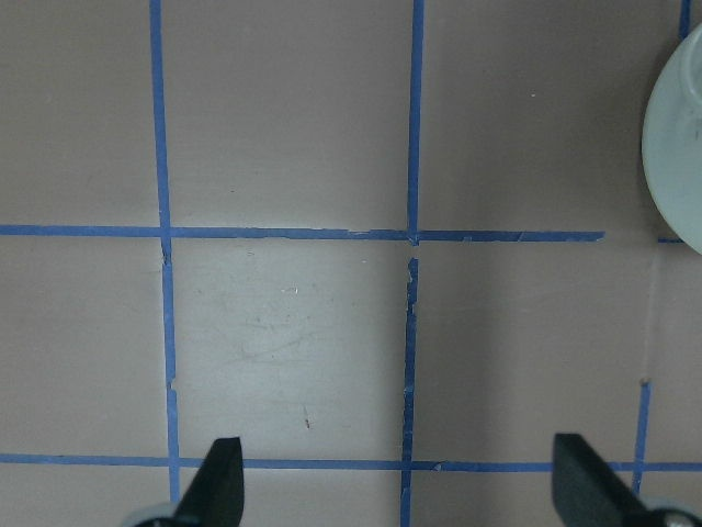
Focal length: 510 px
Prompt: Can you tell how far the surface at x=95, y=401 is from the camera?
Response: 51.6 centimetres

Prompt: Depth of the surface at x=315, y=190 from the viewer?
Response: 48.4 centimetres

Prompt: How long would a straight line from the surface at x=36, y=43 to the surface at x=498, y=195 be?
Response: 45.0 centimetres

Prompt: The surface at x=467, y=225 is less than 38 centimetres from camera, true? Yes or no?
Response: no

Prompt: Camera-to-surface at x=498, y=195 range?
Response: 48.5 centimetres

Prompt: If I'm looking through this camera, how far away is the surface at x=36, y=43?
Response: 46.3 centimetres

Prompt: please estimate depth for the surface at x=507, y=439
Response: 52.2 centimetres

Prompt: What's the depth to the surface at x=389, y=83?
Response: 46.9 centimetres

